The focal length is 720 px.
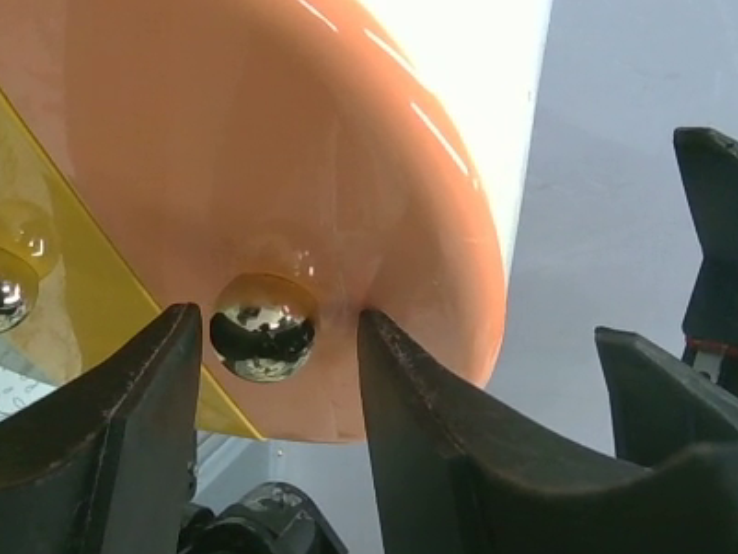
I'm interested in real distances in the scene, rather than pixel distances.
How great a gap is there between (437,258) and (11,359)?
0.196m

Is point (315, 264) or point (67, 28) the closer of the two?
point (67, 28)

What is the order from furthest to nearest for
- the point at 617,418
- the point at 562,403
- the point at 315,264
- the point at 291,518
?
1. the point at 562,403
2. the point at 291,518
3. the point at 617,418
4. the point at 315,264

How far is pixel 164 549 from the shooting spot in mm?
108

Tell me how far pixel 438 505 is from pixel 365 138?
55 mm

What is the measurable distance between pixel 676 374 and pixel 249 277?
0.145m

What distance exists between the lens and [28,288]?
0.559 ft

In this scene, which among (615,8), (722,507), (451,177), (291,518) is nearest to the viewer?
(722,507)

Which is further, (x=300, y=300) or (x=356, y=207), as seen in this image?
(x=300, y=300)

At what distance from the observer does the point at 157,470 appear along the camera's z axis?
0.099 metres

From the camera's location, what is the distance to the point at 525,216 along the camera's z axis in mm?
625

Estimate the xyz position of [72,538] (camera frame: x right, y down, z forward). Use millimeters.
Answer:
(-26, 23, 61)

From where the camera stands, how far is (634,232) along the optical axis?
0.601 metres

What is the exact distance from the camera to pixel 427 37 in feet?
0.355

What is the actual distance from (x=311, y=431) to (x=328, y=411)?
0.023m

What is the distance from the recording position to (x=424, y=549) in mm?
85

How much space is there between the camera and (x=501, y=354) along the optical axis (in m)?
0.663

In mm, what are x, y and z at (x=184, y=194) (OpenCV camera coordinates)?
(-35, -16, 132)

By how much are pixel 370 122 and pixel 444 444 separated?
47 millimetres

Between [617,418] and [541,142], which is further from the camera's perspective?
[541,142]

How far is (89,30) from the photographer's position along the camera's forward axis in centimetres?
10.2

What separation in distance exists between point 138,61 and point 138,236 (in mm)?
53

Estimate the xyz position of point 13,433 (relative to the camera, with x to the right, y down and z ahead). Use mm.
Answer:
(-41, 18, 80)
